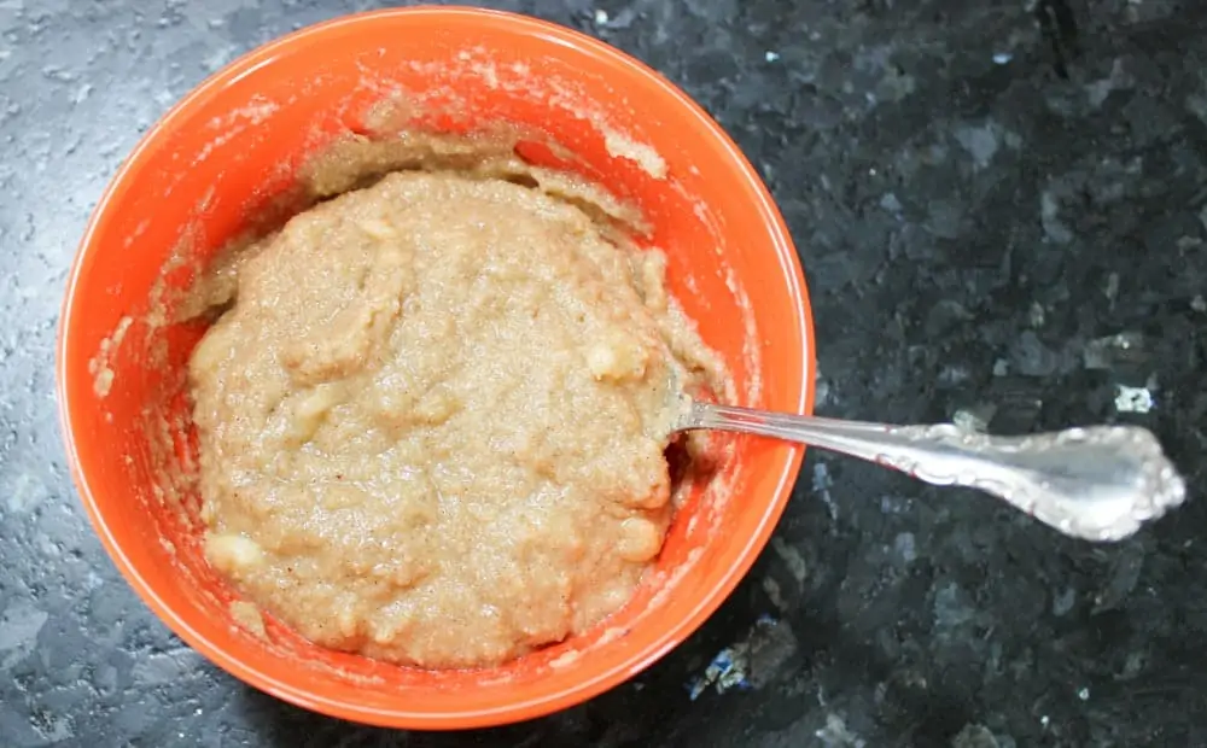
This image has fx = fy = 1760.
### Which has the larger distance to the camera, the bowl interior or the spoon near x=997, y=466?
The bowl interior

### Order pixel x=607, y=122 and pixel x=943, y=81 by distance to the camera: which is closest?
Pixel x=607, y=122

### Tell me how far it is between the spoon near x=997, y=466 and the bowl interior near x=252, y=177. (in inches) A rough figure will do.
7in

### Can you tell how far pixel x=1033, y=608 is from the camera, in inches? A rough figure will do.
18in

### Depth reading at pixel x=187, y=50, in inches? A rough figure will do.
18in

